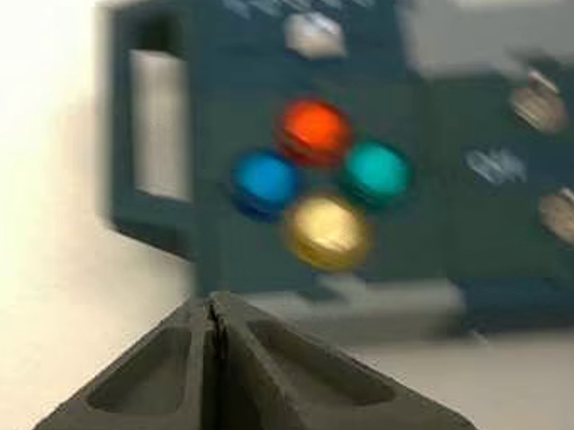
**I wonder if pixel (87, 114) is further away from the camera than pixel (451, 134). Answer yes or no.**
yes

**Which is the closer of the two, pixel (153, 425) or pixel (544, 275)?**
pixel (153, 425)

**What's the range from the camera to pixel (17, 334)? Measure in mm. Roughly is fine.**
381 millimetres

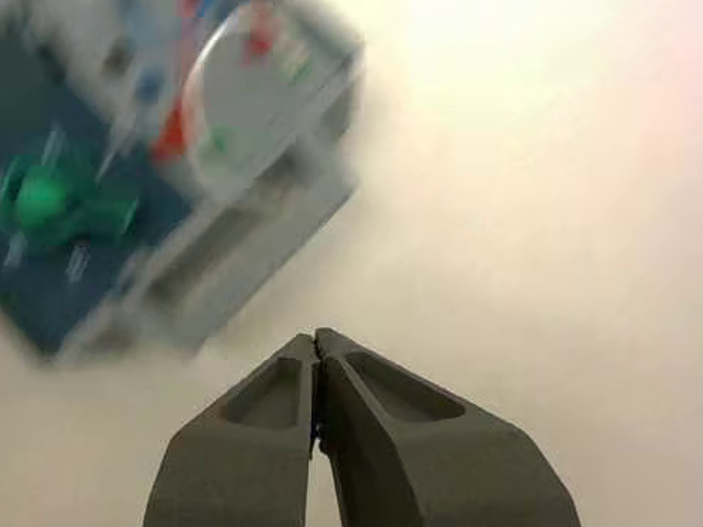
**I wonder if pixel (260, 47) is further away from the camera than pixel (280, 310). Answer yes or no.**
no

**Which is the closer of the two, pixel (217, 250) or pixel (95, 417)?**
pixel (217, 250)

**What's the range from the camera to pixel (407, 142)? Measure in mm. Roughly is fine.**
389 millimetres

